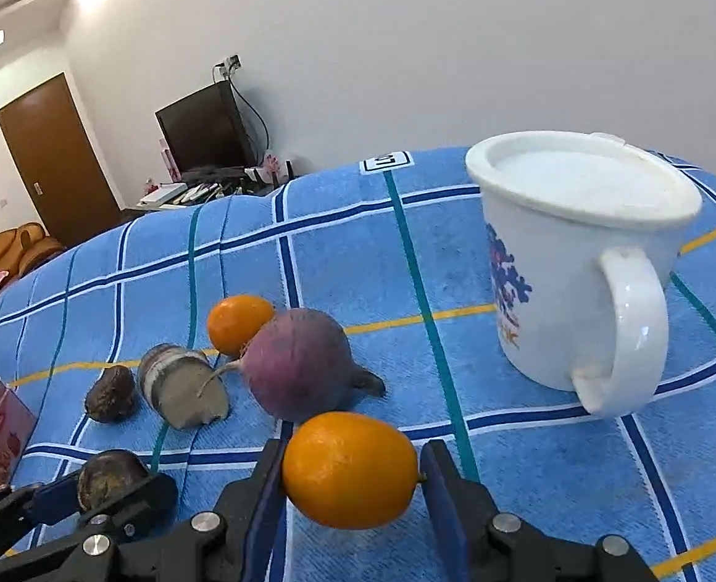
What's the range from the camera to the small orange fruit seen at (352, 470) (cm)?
9.0cm.

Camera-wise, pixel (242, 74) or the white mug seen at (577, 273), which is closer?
The white mug seen at (577, 273).

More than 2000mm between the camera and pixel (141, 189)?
Yes.

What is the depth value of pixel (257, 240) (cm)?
25.2cm.

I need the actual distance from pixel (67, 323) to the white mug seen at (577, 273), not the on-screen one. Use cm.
37.4cm.

